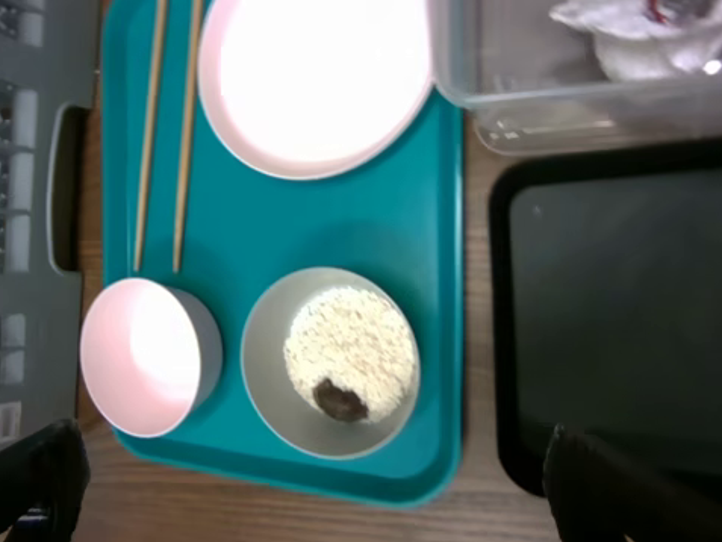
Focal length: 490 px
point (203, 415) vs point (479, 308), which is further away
point (203, 415)

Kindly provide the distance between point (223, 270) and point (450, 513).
approx. 9.4 inches

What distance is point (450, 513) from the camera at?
approx. 13.1 inches

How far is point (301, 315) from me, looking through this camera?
approx. 14.0 inches

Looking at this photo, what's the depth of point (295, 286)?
approx. 13.1 inches

